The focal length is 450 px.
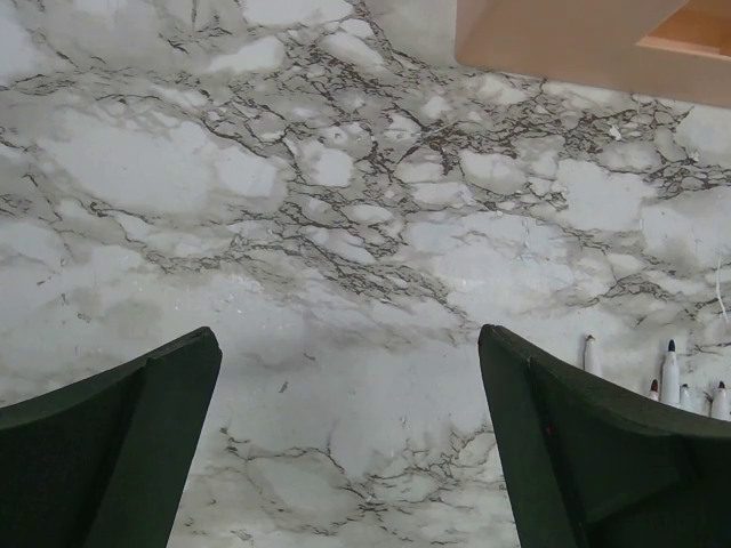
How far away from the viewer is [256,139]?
0.767 ft

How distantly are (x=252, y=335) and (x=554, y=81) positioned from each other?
225mm

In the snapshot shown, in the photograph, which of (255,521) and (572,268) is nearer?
(255,521)

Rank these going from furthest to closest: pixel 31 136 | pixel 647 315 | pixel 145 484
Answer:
pixel 647 315 > pixel 31 136 > pixel 145 484

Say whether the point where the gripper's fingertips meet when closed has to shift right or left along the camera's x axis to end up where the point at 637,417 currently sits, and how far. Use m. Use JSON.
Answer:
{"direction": "right", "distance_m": 0.052}

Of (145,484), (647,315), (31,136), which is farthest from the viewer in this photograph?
(647,315)

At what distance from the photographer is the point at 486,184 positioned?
0.824ft

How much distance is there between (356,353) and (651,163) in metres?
0.211

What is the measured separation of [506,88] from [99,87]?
21.9 centimetres

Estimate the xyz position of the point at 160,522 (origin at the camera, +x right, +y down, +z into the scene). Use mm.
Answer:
(-51, 58, 107)

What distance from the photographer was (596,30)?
217 millimetres

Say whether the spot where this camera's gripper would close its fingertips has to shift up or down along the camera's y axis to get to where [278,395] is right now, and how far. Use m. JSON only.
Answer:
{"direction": "down", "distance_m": 0.040}

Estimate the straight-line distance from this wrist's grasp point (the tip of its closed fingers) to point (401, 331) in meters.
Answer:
0.092

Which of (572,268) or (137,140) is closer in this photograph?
(137,140)

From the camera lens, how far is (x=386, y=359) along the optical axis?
236 mm

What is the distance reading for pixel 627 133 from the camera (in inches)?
10.54

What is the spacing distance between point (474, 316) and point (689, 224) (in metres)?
0.150

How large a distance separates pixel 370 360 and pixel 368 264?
50mm

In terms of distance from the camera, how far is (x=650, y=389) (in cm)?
25.2

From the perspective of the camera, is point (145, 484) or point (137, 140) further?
point (137, 140)

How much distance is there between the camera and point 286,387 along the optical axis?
0.227 meters

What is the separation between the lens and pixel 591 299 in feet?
0.839

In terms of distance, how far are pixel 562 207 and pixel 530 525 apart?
195mm

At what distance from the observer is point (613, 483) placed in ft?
0.233

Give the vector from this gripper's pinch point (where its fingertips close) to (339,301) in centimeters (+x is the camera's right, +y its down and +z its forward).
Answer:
(-0.8, -0.7, 8.5)

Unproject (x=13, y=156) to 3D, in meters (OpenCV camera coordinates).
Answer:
(-0.173, -0.060, 0.215)

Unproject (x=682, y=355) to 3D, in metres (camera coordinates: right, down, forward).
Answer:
(0.185, 0.045, 0.263)
